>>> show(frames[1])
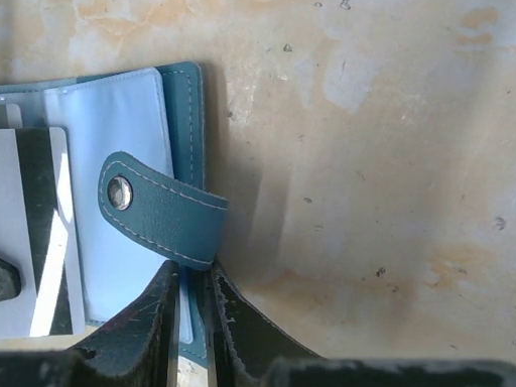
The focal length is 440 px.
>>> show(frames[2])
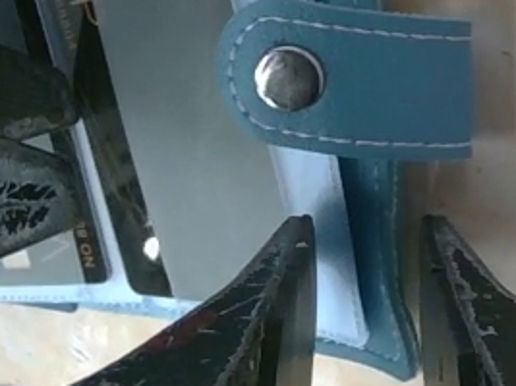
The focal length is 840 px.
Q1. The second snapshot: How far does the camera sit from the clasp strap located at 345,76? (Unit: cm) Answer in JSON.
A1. {"answer_cm": 12.6}

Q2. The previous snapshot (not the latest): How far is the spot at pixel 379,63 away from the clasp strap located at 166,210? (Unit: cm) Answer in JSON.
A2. {"answer_cm": 6.8}

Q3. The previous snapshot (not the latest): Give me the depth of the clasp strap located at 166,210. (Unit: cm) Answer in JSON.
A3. {"answer_cm": 11.9}

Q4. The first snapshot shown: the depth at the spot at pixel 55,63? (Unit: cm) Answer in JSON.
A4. {"answer_cm": 16.5}

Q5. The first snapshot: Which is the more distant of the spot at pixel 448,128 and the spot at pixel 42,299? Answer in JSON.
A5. {"answer": "spot at pixel 42,299"}

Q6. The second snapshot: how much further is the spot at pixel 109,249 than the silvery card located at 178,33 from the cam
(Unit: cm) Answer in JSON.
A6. {"answer_cm": 3.6}

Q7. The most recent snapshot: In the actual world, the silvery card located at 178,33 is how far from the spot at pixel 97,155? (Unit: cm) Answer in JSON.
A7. {"answer_cm": 3.8}

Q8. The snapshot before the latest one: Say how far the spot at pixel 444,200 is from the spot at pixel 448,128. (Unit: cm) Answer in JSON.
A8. {"answer_cm": 1.8}

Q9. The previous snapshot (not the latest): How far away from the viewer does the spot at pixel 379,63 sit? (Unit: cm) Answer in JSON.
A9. {"answer_cm": 11.7}

